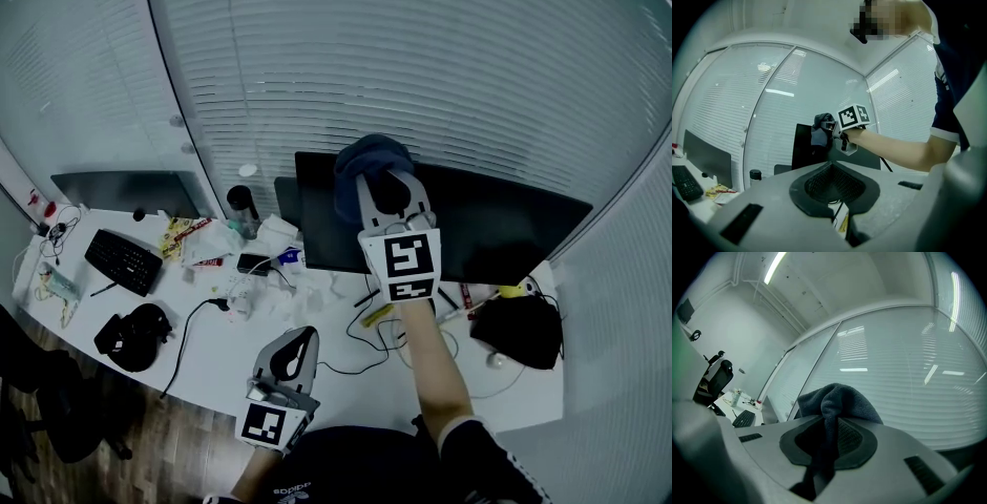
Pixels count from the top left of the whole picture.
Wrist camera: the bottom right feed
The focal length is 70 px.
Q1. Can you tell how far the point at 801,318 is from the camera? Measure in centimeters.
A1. It's roughly 239.6 centimeters from the lens.

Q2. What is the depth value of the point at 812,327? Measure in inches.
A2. Maybe 81.1 inches.

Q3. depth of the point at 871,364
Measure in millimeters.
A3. 353 millimeters from the camera.

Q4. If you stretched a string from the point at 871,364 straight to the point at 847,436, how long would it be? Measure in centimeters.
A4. Estimated: 37.2 centimeters.

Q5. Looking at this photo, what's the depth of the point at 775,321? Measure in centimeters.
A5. Approximately 208.6 centimeters.

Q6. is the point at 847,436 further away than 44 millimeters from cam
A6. Yes.

